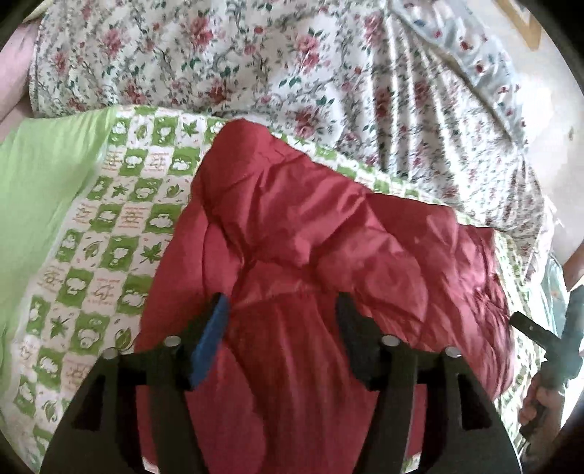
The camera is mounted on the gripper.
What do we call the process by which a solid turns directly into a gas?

Sublimation

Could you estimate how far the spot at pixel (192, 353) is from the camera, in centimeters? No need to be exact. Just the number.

7

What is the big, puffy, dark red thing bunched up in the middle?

A piece of bedding, like a quilt or comforter

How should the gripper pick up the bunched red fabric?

Pinch a raised fold firmly and lift slowly so the fabric doesn't slip or snag.

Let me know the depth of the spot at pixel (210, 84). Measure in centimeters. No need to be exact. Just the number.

24

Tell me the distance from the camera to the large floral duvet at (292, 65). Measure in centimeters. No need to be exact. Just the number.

22

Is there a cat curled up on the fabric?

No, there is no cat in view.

